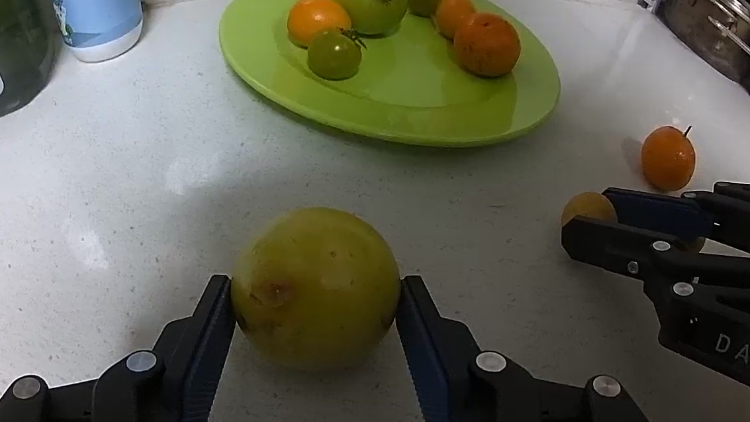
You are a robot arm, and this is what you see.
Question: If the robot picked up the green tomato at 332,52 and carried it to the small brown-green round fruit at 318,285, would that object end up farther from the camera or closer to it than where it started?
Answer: closer

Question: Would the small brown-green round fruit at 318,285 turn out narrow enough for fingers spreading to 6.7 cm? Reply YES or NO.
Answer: YES

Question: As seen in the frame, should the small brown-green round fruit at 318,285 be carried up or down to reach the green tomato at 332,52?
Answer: up

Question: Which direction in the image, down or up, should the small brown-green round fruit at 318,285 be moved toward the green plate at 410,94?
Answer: up

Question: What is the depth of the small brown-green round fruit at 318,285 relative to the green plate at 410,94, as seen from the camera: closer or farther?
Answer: closer

